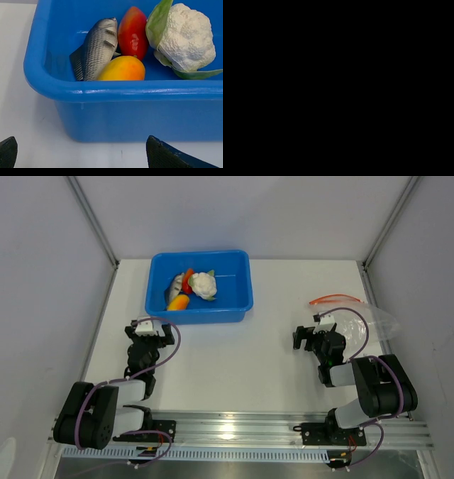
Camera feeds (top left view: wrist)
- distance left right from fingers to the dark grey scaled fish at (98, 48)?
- The off-center distance of the dark grey scaled fish at (98, 48) from the gripper centerline is 2.8 centimeters right.
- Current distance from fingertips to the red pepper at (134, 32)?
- The Euclidean distance from the gripper fingertips to the red pepper at (134, 32) is 25.4 centimeters.
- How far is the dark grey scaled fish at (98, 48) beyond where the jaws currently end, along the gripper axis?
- The forward offset of the dark grey scaled fish at (98, 48) from the gripper's fingertips along the gripper's pointing direction is 20.9 centimeters.
